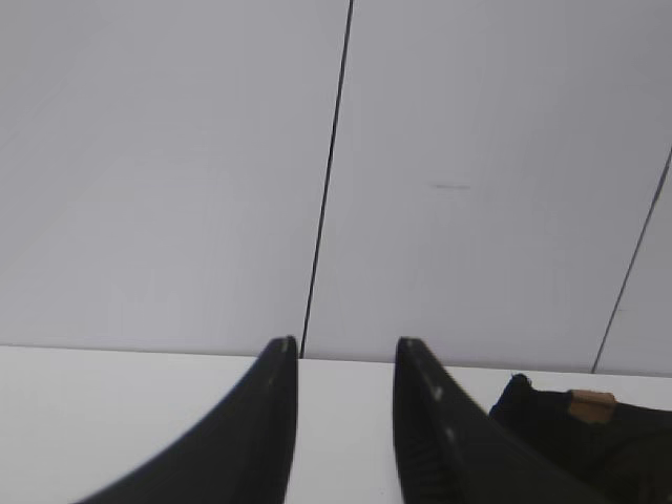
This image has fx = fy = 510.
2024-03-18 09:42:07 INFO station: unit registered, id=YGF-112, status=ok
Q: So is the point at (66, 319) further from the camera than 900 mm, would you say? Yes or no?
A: no
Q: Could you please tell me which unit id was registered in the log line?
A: YGF-112
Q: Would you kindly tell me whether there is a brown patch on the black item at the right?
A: Yes, there is a brown patch on the black item.
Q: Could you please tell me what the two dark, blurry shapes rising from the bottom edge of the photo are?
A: The gripper's fingers
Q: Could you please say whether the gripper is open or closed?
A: Open
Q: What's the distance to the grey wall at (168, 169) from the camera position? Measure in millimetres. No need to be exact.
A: ~511 mm
